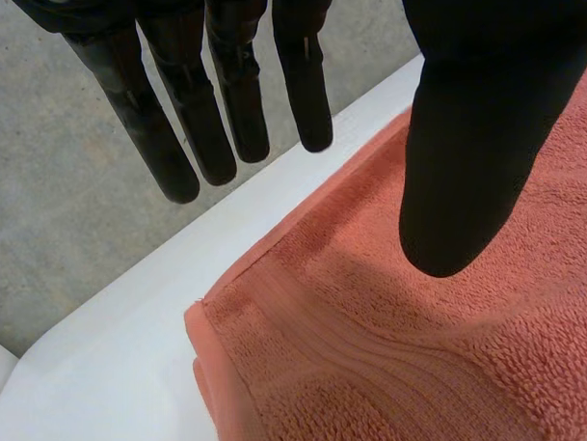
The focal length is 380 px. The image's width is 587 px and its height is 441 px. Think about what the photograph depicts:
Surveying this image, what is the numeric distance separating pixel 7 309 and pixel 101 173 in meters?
0.221

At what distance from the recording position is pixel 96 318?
1.453 feet

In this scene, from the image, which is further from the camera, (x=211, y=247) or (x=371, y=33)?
(x=371, y=33)

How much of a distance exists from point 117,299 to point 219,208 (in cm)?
17.8

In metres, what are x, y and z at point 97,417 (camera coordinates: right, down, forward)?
(-0.137, 0.138, 0.262)

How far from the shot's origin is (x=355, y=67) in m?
0.612

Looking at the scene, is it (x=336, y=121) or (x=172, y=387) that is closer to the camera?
(x=172, y=387)

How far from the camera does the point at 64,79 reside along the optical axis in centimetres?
47.3

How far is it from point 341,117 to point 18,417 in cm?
52.7

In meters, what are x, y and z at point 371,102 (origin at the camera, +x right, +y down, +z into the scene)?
(0.117, -0.176, 0.565)

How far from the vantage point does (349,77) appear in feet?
2.009

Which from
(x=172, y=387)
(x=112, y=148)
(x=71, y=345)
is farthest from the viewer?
(x=112, y=148)

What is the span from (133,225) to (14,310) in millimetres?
189

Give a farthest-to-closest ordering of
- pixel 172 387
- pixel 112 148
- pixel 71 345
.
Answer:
1. pixel 112 148
2. pixel 71 345
3. pixel 172 387

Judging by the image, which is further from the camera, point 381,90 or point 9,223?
point 381,90

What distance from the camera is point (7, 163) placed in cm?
47.0

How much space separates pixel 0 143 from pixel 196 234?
25.9 cm

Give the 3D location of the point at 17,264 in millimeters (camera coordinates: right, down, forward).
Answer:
(-363, 59, 498)

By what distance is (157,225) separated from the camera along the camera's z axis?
0.551m

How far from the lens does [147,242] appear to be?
55.1cm

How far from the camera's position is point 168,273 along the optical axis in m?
0.439

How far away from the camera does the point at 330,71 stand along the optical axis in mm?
598

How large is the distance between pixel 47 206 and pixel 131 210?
0.102 m
